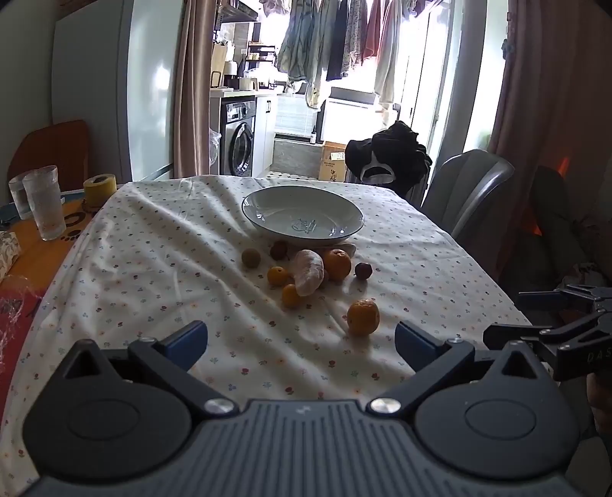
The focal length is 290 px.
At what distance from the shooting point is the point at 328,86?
2.083 m

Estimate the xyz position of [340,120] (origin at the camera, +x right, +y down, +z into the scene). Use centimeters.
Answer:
(40.1, -138.2, 267.0)

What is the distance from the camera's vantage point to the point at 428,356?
9.9cm

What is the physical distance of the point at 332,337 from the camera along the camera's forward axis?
11.54 inches

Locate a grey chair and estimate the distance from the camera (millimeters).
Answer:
(467, 191), 1031 millimeters

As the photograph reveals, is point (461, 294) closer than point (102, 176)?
Yes

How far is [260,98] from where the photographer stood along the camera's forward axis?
2.112 meters

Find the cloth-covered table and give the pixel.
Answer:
(153, 249)

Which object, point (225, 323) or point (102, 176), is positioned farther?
point (102, 176)

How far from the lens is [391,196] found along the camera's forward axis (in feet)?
2.243

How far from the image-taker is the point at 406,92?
6.670 feet

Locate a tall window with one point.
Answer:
[418,70]

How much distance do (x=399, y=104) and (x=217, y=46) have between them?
171.0 cm

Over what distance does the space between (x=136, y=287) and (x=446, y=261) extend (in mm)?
486

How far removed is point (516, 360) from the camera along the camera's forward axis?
0.231 feet

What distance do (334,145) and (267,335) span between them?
2.589 metres

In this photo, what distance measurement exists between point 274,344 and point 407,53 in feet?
7.940

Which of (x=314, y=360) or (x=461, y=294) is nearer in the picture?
(x=314, y=360)

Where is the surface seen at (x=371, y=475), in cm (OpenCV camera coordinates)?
(1.3, 4.0, 3.9)

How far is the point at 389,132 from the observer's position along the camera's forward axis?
133.5 cm
